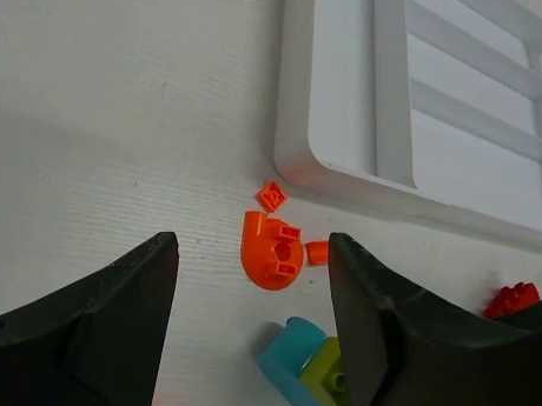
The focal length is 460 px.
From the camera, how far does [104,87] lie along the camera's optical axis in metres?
0.270

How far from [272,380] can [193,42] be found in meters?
0.223

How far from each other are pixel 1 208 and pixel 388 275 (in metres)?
0.205

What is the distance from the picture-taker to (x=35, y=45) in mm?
255

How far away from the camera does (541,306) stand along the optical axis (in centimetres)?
19.8

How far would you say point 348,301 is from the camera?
11.6 centimetres

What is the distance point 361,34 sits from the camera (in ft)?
1.301

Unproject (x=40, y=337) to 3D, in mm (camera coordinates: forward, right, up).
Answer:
(68, -34, -20)

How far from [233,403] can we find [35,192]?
0.530 feet

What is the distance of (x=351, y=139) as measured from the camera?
0.363 metres

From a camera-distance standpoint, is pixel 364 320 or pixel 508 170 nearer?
pixel 364 320

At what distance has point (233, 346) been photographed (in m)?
0.279

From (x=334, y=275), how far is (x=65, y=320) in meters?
0.082

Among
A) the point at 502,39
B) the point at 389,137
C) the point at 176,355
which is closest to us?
the point at 176,355

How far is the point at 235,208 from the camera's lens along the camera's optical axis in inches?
11.76

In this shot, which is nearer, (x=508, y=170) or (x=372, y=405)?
(x=372, y=405)

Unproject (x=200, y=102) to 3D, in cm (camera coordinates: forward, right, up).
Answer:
(30.2, -4.6, 6.6)

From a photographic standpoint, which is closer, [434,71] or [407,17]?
[407,17]

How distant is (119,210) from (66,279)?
0.046 m

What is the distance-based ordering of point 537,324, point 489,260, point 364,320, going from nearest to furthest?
1. point 364,320
2. point 537,324
3. point 489,260

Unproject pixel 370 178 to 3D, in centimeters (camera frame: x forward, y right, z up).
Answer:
(30.3, 6.6, 1.6)

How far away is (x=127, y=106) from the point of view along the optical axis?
0.275 m

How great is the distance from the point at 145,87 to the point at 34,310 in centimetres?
22.1
